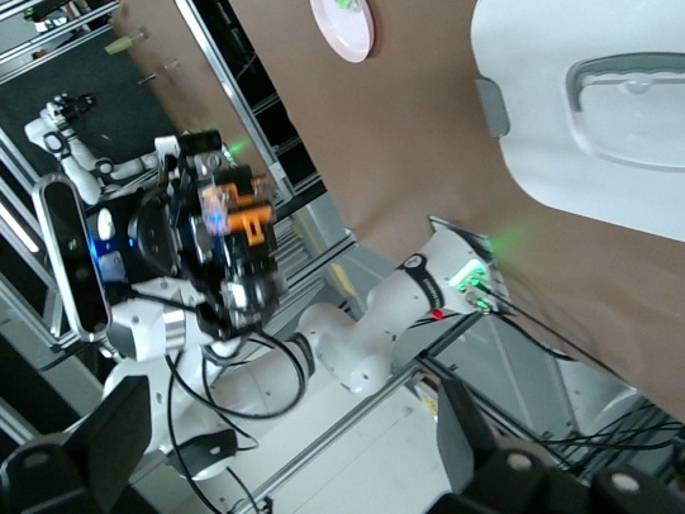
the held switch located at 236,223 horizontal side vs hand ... left
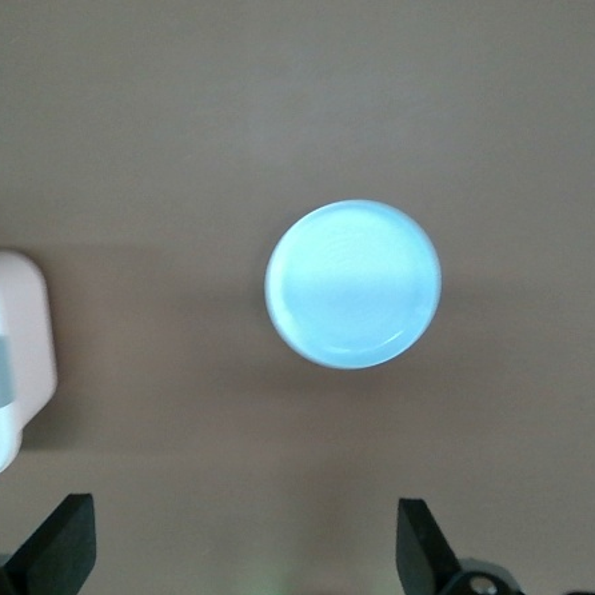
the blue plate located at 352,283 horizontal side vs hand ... right
